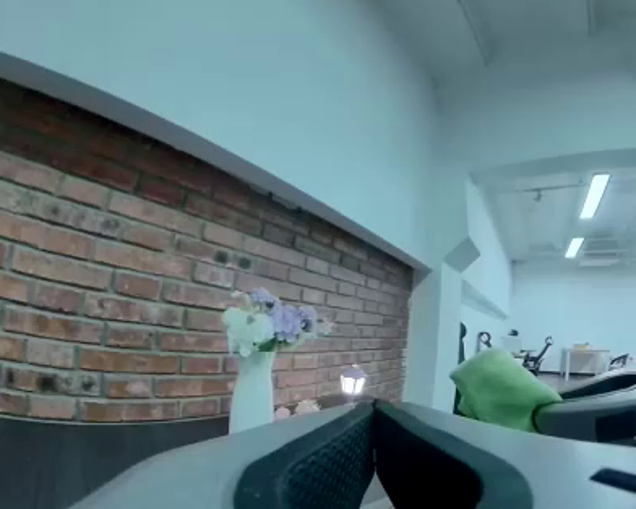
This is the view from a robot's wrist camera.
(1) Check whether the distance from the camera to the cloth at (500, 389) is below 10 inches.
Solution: Yes.
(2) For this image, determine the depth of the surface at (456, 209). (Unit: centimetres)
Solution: The range from the camera to the surface at (456, 209) is 134.0 centimetres.
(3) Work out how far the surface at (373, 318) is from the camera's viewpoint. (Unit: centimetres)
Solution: The surface at (373, 318) is at a depth of 112.2 centimetres.
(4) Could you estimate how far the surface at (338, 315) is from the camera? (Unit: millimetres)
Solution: The estimated depth of the surface at (338, 315) from the camera is 962 millimetres.
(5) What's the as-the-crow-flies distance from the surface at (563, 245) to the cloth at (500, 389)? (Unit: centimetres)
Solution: From the surface at (563, 245) to the cloth at (500, 389) it is 511.4 centimetres.
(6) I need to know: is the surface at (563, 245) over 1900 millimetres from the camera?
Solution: Yes.
